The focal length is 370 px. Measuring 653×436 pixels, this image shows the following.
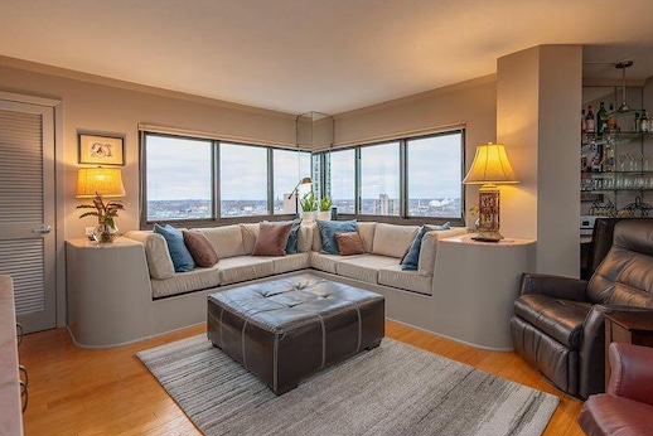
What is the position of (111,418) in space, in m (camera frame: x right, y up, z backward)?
(-1.18, -1.12, -2.11)

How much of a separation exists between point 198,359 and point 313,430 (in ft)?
4.08

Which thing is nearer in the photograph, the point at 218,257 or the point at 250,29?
the point at 250,29

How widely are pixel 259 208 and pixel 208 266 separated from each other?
61.4 inches

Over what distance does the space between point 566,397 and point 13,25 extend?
4411mm

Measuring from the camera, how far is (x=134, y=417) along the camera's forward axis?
2.11 metres

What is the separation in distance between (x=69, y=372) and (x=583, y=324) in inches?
133

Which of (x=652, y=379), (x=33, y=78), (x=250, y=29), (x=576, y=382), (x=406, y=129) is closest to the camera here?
(x=652, y=379)

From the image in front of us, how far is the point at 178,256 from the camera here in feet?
11.9

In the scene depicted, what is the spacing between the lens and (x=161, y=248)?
3374 mm

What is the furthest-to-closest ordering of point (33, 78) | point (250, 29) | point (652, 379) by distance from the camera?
point (33, 78) > point (250, 29) > point (652, 379)

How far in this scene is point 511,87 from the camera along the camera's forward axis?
3.12m

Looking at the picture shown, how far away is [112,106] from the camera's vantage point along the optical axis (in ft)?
12.9

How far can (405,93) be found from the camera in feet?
14.2

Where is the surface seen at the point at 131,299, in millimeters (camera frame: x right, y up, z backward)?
(-1605, -680, -3177)

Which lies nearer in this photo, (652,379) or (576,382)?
(652,379)

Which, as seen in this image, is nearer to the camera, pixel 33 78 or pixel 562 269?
pixel 562 269

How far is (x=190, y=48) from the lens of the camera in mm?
3105

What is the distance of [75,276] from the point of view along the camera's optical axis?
3287 mm

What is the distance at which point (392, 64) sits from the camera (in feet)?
11.1

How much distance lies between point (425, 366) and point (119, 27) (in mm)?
3235

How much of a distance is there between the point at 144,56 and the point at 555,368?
3.87m

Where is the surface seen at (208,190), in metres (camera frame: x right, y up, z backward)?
(-1.46, 0.33, -4.74)
